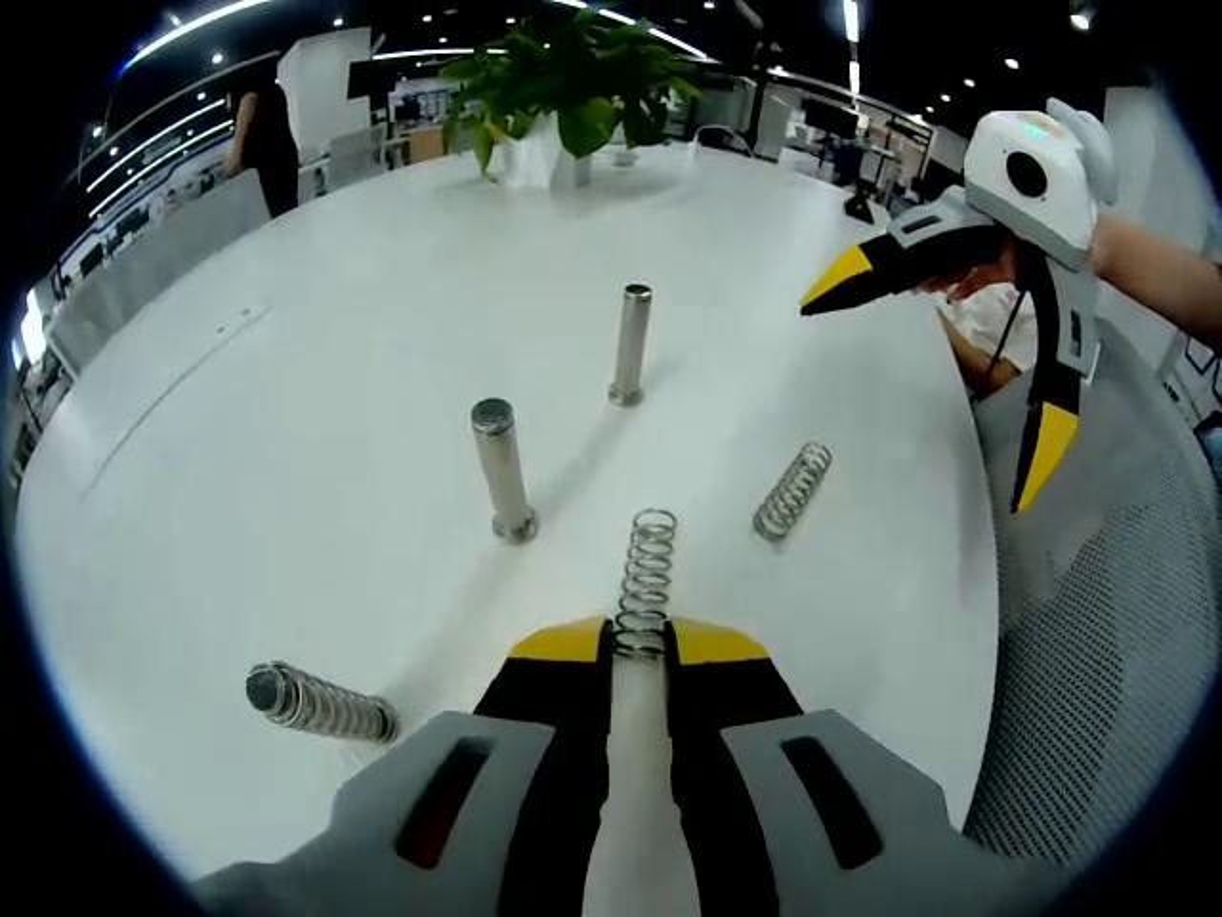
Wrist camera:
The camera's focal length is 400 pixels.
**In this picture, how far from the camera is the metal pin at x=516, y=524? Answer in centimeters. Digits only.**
14.0

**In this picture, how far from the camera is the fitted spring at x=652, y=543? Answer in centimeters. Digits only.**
14.9

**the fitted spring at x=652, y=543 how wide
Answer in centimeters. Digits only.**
1.7

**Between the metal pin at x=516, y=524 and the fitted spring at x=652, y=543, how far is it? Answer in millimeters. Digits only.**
51

